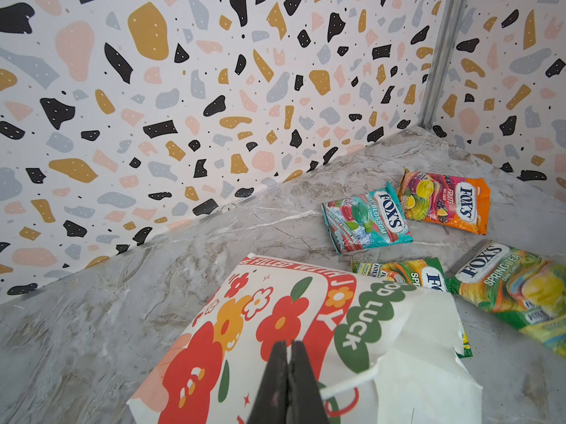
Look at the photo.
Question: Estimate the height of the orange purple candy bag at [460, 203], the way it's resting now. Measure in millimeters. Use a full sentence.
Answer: The orange purple candy bag at [460, 203] stands 39 millimeters high.

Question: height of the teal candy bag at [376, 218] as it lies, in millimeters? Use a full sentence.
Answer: The teal candy bag at [376, 218] rises 41 millimeters from the table.

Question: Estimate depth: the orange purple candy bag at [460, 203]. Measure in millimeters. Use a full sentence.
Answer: From the viewpoint of this photo, the orange purple candy bag at [460, 203] is 452 millimeters away.

